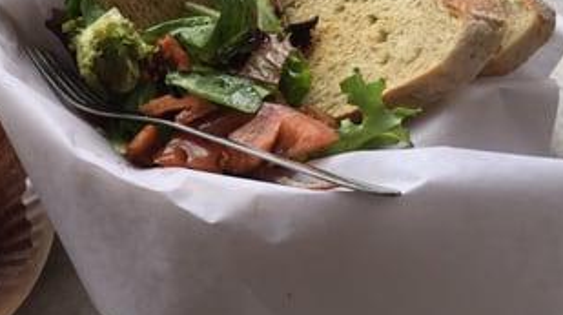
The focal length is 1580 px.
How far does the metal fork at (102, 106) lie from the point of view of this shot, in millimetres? 671 millimetres
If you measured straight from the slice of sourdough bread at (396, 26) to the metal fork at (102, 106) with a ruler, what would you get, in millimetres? 140 millimetres
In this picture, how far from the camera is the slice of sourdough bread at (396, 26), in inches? 27.9 inches
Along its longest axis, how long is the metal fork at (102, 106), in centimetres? 16.9 centimetres
